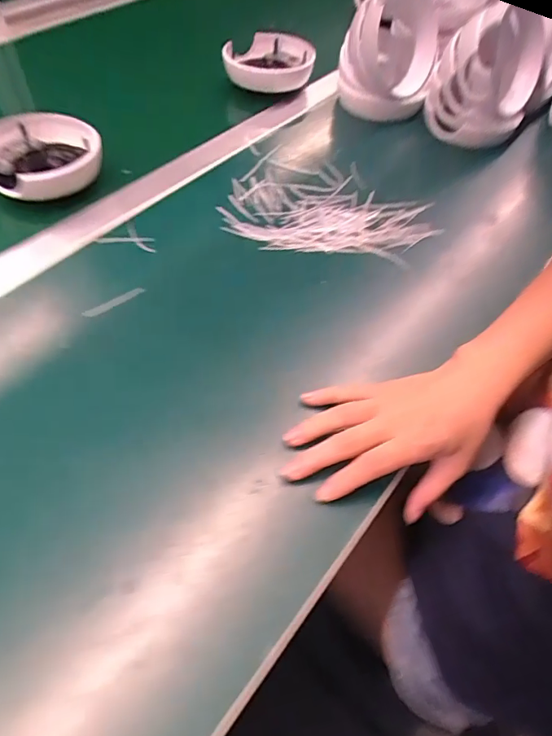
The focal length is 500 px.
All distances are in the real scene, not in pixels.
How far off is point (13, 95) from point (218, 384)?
0.648m

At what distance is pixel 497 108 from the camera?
0.608 m

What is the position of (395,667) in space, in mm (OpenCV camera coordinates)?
(112, 280, 454)

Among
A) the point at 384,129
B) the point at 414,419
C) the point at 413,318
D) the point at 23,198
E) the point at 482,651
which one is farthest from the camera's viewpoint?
the point at 413,318

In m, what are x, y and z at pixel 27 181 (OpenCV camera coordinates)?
(-0.229, -0.171, 0.464)

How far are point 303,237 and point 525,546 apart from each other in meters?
0.328

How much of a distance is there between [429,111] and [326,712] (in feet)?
2.592

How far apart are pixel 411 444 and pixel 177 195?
0.365 m

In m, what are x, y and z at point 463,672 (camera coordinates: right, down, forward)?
(0.147, 0.239, 0.379)

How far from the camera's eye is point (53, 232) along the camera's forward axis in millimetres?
482

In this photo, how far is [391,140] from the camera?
2.118 ft

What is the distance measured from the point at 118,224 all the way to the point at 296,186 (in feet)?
0.634

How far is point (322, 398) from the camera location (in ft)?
1.182

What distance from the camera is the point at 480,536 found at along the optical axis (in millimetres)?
391

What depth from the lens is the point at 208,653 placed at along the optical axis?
0.946 meters

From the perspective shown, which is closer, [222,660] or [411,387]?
[411,387]

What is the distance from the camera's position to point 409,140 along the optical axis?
65.5 centimetres

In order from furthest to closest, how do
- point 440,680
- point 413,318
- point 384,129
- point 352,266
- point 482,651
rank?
point 413,318, point 384,129, point 352,266, point 440,680, point 482,651

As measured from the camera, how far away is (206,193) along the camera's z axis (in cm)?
53.5

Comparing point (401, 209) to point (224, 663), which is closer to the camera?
point (401, 209)

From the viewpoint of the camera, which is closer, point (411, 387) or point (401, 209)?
point (411, 387)

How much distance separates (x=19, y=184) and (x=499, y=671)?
22.85 inches

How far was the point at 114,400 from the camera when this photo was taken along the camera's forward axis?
60.2 cm
